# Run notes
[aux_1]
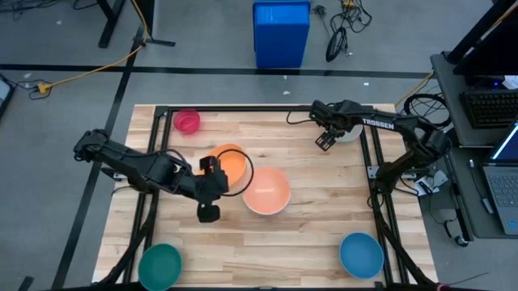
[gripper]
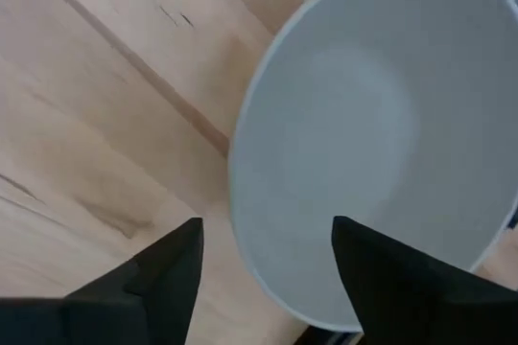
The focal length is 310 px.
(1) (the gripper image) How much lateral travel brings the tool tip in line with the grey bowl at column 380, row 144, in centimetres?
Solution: Should be 8.8 cm right.
